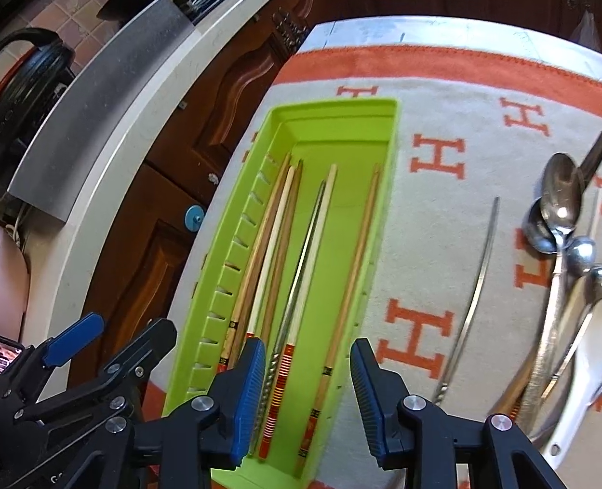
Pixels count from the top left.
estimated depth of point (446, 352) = 17 cm.
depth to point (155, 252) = 37 cm.
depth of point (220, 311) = 22 cm.
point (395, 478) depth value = 14 cm.
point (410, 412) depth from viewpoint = 7 cm.
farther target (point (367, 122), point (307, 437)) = Point (367, 122).
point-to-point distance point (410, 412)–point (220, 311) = 18 cm.
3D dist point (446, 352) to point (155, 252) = 36 cm.
